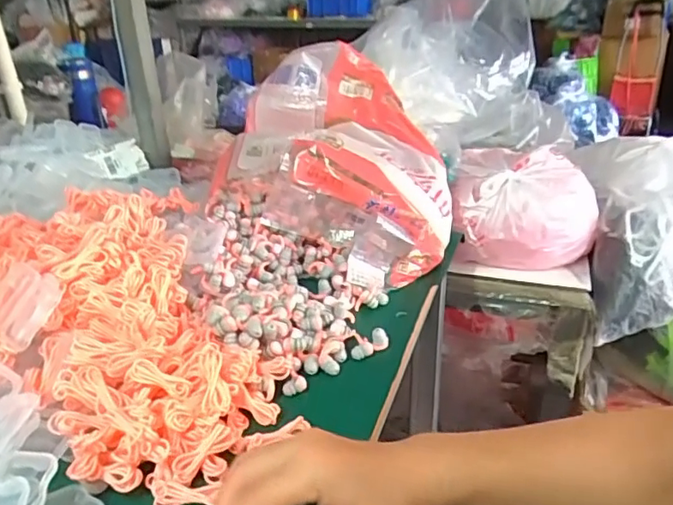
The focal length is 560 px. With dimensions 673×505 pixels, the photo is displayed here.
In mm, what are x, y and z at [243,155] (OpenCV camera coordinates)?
(-112, -117, 674)

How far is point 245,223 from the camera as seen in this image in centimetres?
63.8

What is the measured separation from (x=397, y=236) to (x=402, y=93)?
1.641 ft

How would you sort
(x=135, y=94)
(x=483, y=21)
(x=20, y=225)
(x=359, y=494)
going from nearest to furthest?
(x=359, y=494) < (x=20, y=225) < (x=135, y=94) < (x=483, y=21)

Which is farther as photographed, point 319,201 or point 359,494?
point 319,201

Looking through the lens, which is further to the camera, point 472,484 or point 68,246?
point 68,246

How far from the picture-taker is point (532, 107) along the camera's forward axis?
102.4cm

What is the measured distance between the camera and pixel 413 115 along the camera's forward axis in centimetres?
91.9

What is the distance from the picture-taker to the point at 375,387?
49.7cm

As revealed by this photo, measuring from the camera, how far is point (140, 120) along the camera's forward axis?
0.843 m

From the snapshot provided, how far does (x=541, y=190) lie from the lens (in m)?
0.754

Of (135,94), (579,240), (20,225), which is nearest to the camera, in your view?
(20,225)

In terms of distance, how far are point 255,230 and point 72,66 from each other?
833 millimetres

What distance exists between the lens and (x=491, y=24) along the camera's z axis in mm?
1060

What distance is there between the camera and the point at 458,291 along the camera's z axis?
2.626 ft

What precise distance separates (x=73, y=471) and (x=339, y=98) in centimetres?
51.0

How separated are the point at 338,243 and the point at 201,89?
0.385 meters

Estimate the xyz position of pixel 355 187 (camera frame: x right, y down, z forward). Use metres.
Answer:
(0.020, -0.070, 0.603)

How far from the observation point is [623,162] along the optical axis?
2.806ft

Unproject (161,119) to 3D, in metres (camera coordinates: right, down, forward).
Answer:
(-0.262, -0.199, 0.838)

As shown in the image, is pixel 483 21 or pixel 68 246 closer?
pixel 68 246

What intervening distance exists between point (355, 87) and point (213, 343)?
1.346 feet

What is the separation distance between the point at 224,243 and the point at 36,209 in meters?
0.308
